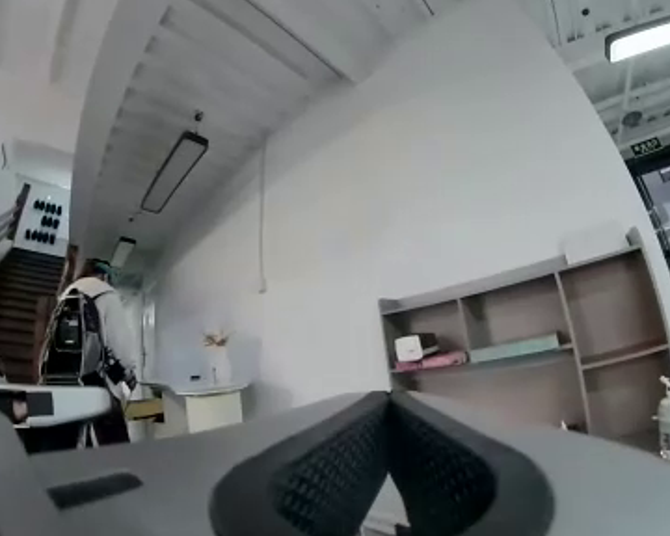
farther-by the spot at pixel [227, 373] vs the pack at [514, 348] = 1.01m
camera-to-spot at pixel [300, 380] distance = 1.49m
the spot at pixel [190, 360] vs the spot at pixel [321, 248] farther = The spot at pixel [190, 360]
